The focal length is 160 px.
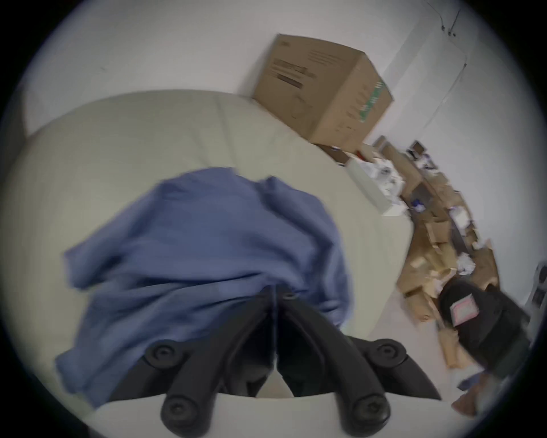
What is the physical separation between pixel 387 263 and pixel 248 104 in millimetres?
939

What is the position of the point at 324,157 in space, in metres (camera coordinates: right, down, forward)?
(0.201, -0.246, 0.592)

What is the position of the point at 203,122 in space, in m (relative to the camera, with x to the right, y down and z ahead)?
(-0.227, -0.316, 0.432)

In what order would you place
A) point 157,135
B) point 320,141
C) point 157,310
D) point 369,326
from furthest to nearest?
point 320,141, point 157,135, point 369,326, point 157,310

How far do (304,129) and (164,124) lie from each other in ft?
1.95

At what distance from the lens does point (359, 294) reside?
253 millimetres

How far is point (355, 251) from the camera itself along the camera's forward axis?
1.051 ft

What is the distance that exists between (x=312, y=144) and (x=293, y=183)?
1.283ft

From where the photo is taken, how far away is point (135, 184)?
0.715ft

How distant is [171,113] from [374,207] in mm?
791

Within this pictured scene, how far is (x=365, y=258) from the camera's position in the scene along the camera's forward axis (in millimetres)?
319

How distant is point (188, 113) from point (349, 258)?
66.7 cm

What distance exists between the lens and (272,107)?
80.2cm

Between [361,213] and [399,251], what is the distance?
18.1 cm

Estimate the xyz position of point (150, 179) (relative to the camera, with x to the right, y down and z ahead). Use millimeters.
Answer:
(-229, -75, 238)

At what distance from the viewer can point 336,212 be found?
379 mm

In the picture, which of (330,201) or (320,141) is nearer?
(330,201)

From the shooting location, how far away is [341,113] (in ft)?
1.89

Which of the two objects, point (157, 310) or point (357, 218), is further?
point (357, 218)

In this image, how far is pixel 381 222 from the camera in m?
0.46

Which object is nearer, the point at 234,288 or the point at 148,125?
the point at 234,288

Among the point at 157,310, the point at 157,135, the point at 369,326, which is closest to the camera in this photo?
the point at 157,310

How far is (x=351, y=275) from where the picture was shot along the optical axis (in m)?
0.27
